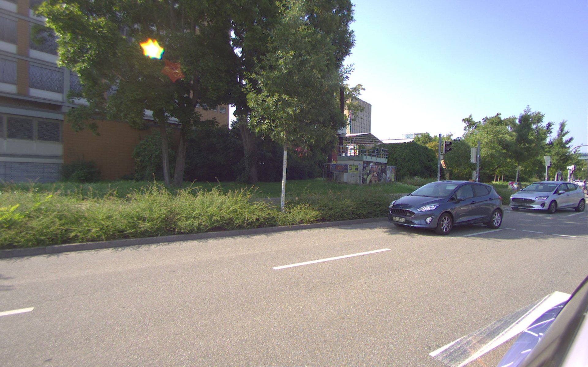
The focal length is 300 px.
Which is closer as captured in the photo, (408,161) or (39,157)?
(39,157)

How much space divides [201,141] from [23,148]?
1271 cm

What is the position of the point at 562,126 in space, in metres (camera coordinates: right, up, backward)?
(24.78, 4.67, -27.61)

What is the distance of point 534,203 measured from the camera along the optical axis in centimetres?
1398

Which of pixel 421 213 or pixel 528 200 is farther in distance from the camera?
pixel 528 200

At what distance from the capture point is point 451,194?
28.2ft

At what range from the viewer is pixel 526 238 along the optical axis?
7.71 meters

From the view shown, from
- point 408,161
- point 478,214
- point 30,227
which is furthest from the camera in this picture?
point 408,161

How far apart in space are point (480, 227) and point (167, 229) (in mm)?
8880

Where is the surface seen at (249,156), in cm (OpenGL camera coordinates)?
(-288, 164, -2174)

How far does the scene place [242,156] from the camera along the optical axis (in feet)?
85.3

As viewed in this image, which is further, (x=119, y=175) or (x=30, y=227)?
(x=119, y=175)

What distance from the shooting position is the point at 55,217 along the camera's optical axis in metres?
6.47

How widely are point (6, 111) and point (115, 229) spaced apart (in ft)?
61.7

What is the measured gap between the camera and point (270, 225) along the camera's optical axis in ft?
28.5

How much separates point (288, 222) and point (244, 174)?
42.5ft

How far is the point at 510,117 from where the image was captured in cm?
4943

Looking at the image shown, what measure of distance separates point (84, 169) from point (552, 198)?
2659cm

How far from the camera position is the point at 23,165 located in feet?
63.8

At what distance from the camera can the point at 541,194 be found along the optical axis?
549 inches

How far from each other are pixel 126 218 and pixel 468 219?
9.06 metres

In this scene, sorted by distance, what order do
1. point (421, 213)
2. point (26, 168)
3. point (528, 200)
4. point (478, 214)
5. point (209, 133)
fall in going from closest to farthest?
point (421, 213), point (478, 214), point (528, 200), point (26, 168), point (209, 133)

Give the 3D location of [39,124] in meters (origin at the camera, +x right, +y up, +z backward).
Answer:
(-16.52, 3.53, -20.04)
